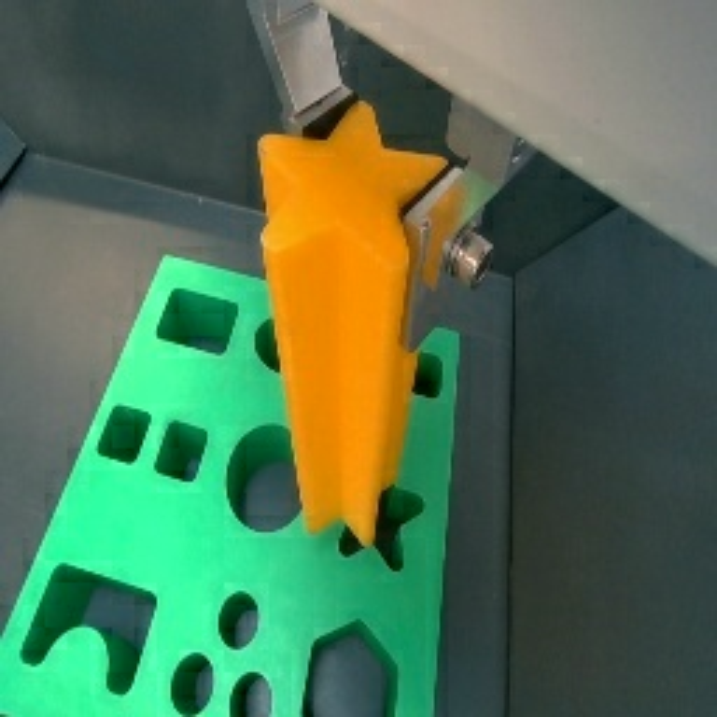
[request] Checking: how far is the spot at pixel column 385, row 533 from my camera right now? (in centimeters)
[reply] approx. 29.8 centimeters
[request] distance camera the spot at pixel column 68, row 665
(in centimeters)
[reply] approx. 22.7 centimeters
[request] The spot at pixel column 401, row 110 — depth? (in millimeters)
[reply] approx. 352 millimeters
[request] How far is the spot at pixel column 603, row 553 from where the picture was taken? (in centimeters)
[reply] approx. 26.2 centimeters
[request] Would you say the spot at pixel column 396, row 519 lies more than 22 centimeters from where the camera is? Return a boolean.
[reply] true
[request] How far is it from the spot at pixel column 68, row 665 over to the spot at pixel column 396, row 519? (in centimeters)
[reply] approx. 19.6 centimeters
